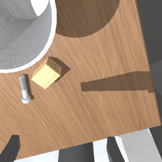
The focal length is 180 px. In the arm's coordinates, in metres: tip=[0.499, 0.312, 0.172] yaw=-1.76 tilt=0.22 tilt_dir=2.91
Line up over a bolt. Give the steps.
Bolt: at (24, 90)
Where the gripper would land: (68, 77)
Gap right in the image ≈ -0.061 m
Gap up in the image ≈ -0.016 m
Image right, in the arm's axes = (cos(yaw), sin(yaw)) = (cos(-1.76), sin(-1.76)) = (-0.188, -0.982)
Image up, in the arm's axes = (-sin(yaw), cos(yaw)) = (0.982, -0.188)
Move = gap right × image right + gap up × image up = -0.061 × (-0.188, -0.982) + (-0.016) × (0.982, -0.188) = (-0.004, 0.063) m
New position = tip + move = (0.499, 0.312) + (-0.004, 0.063) = (0.495, 0.375) m
Distance to move = √((-0.004)² + 0.063²) = 0.063 m
Lined up before moving (within 0.02 m)? 0.063 ≥ 0.02, so no
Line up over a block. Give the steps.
Block: at (47, 73)
Where the gripper would land: (68, 77)
Gap right in the image ≈ -0.025 m
Gap up in the image ≈ 0.021 m
Image right, in the arm's axes = (cos(yaw), sin(yaw)) = (cos(-1.76), sin(-1.76)) = (-0.188, -0.982)
Image up, in the arm's axes = (-sin(yaw), cos(yaw)) = (0.982, -0.188)
Move = gap right × image right + gap up × image up = -0.025 × (-0.188, -0.982) + 0.021 × (0.982, -0.188) = (0.025, 0.021) m
New position = tip + move = (0.499, 0.312) + (0.025, 0.021) = (0.524, 0.333) m
Distance to move = √(0.025² + 0.021²) = 0.033 m
Lined up before moving (within 0.02 m)? 0.033 ≥ 0.02, so no
